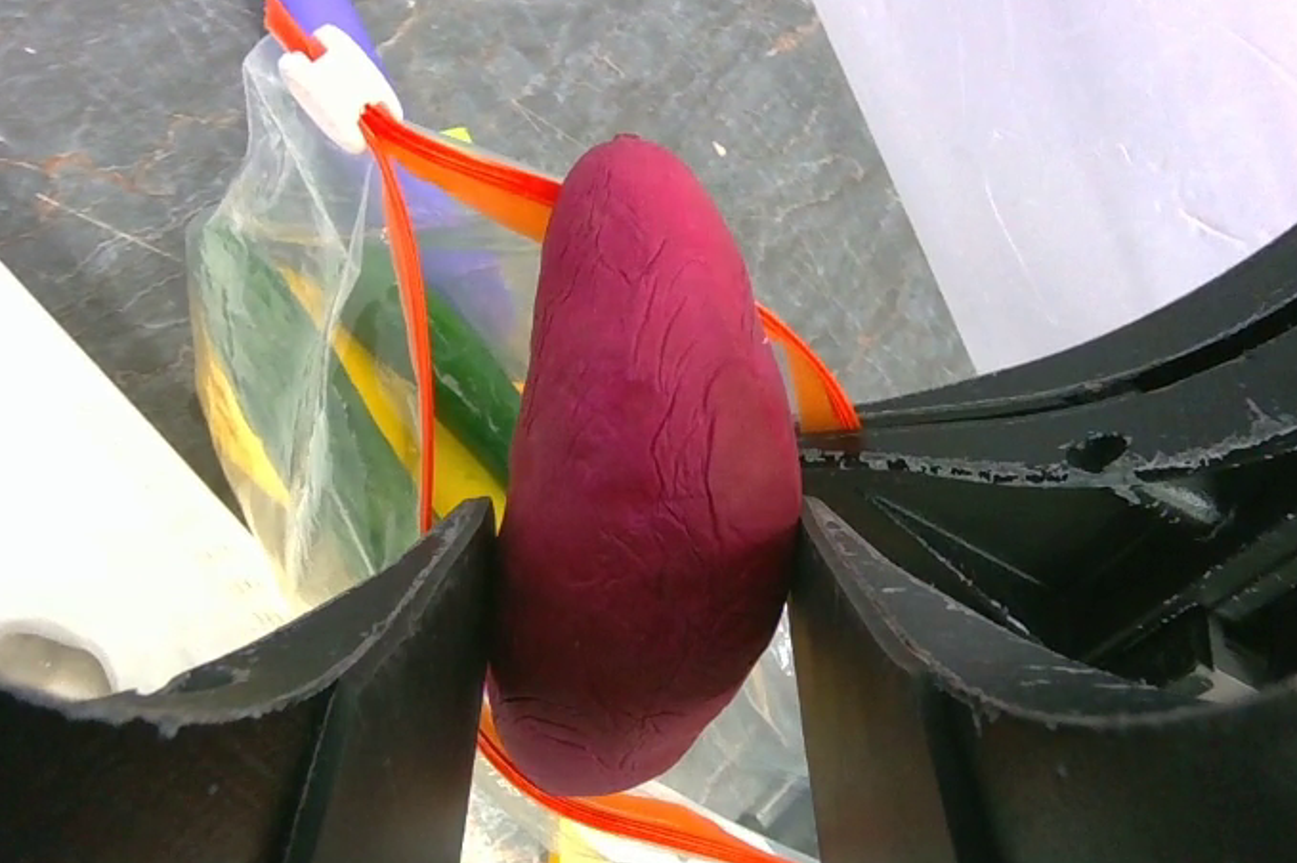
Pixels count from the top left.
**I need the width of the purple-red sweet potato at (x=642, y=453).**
47 mm

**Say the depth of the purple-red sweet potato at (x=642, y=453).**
121 mm

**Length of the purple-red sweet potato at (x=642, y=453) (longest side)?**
104 mm

